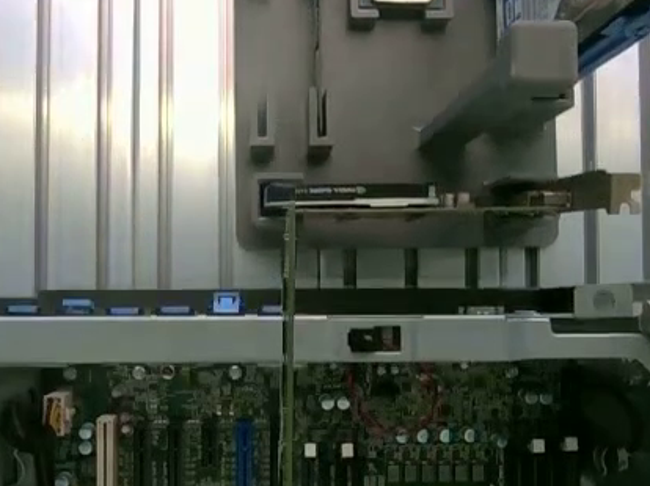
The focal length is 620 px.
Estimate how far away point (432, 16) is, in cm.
38.7
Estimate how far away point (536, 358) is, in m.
0.24
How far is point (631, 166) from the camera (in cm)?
40.9
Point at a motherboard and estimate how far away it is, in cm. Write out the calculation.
Location: (419, 458)
Edges: (54, 485), (564, 485)
Apparent size = 564 - 54 = 510 px
Actual size ≈ 30.9 cm
Distance from the camera = focal length * actual size / apparent size = 620 * 30.9 / 510 = 37.6 cm
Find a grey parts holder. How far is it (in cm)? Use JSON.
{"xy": [349, 77], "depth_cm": 39.4}
